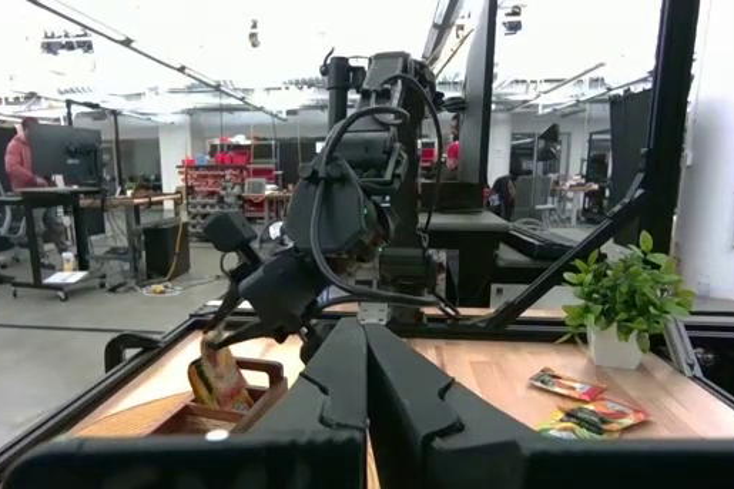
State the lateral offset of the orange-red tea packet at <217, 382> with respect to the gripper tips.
0.126 metres left.
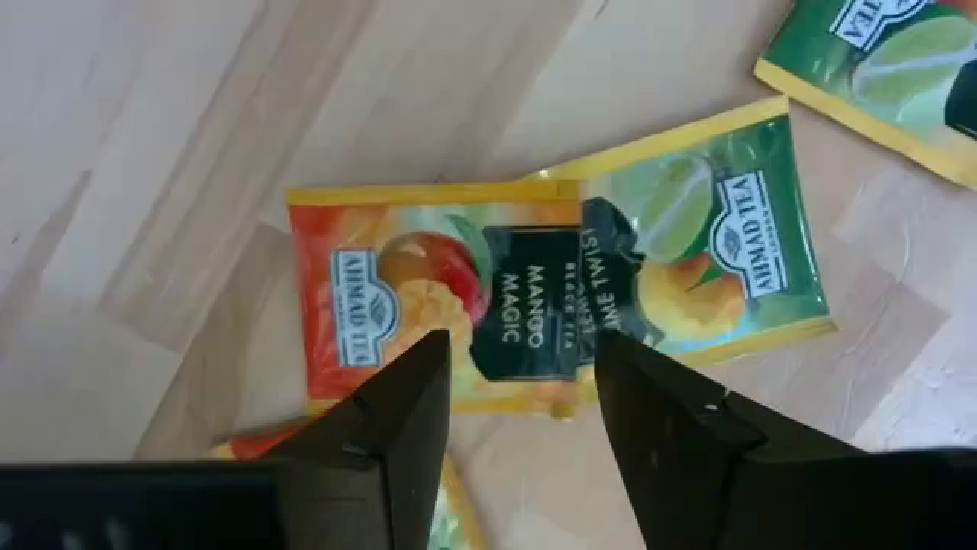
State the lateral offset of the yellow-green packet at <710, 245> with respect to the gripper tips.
0.048 metres right.
